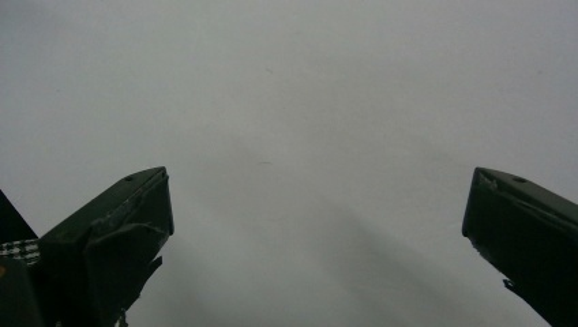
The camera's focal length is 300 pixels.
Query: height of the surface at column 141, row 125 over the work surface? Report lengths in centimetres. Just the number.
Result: 0.0
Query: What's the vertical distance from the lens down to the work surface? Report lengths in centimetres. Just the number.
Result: 14.6
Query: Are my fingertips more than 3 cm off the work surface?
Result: Yep
